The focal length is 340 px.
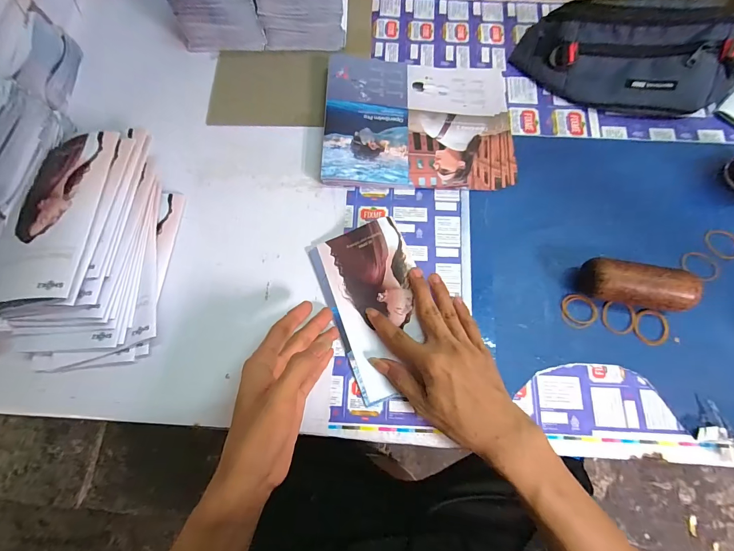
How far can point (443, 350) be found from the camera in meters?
0.312

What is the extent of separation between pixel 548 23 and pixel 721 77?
213 mm

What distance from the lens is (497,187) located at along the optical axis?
410 mm

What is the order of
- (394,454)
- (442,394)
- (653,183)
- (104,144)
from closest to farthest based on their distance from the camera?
1. (442,394)
2. (104,144)
3. (653,183)
4. (394,454)

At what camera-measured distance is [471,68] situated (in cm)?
46.0

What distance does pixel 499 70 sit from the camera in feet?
1.514

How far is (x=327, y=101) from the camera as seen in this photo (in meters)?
0.417

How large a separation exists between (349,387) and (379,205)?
206 mm

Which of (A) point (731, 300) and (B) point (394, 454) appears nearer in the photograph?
(A) point (731, 300)

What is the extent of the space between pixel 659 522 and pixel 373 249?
124.5 cm

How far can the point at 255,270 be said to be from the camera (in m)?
0.381

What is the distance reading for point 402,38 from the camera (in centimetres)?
47.4

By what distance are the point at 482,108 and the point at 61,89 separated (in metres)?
0.540

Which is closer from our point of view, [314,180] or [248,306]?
[248,306]

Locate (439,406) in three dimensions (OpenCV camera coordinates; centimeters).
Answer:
(6.3, 11.3, 29.8)

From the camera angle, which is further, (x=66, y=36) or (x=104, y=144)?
(x=66, y=36)

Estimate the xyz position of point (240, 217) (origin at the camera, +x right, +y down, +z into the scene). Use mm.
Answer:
(-147, -68, 401)

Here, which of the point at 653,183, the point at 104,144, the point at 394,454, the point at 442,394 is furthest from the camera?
the point at 394,454

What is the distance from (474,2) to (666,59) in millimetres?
257

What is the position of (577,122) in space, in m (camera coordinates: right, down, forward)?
(0.268, -0.195, 0.437)

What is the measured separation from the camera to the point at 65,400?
346 millimetres

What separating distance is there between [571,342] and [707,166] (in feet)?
0.921

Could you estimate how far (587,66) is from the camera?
1.405 feet
